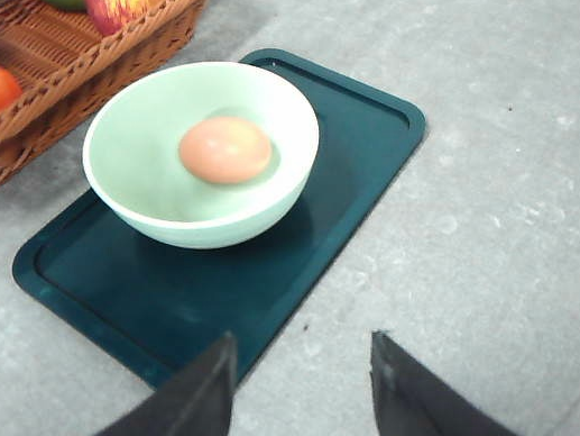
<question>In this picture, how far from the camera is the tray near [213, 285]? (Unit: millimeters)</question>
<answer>The tray near [213, 285] sits about 305 mm away.</answer>
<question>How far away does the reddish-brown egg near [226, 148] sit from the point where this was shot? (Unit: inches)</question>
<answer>That's 12.6 in.</answer>
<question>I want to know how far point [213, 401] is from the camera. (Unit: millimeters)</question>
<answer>Somewhere near 100 mm.</answer>
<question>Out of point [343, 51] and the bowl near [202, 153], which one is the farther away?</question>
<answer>My answer is point [343, 51].</answer>
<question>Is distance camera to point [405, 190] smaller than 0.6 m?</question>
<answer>Yes</answer>
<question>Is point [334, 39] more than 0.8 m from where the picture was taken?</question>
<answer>No</answer>
